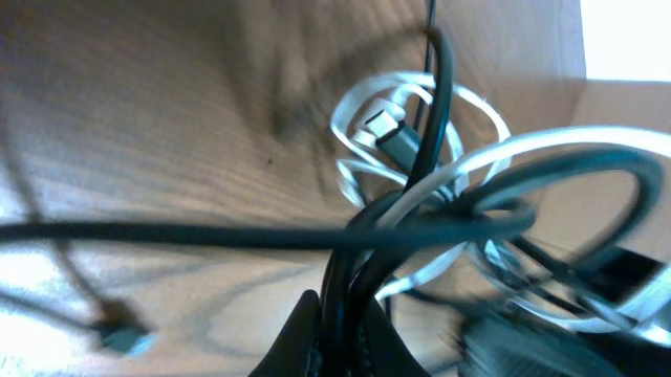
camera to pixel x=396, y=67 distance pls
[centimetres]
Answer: 27.3 centimetres
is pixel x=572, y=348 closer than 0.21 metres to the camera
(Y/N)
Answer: Y
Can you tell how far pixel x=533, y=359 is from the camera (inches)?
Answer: 5.8 inches
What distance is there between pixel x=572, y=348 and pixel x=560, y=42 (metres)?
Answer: 0.619 metres
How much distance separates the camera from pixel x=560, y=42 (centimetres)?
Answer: 58.9 centimetres
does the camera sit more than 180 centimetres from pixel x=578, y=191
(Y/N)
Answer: N
